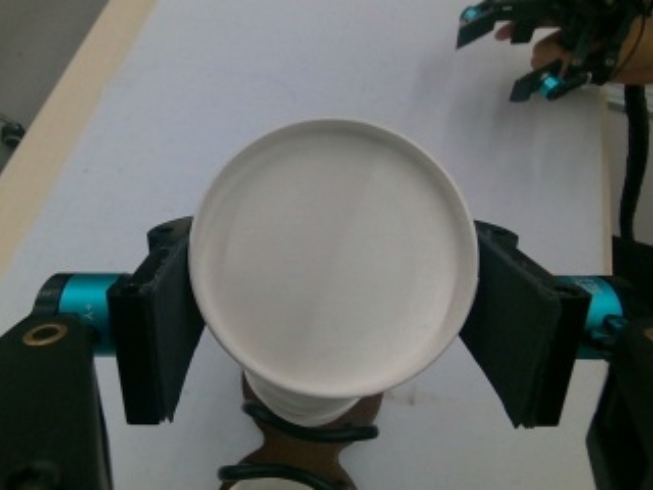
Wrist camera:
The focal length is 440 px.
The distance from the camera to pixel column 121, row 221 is 38.9 cm.
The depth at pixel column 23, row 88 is 121.3 cm.
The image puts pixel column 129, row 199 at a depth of 39.9 cm.
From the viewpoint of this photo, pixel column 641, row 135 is 51.9 cm away.
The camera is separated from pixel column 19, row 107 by 118.8 cm.
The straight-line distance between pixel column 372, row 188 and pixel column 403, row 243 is 1.2 cm.
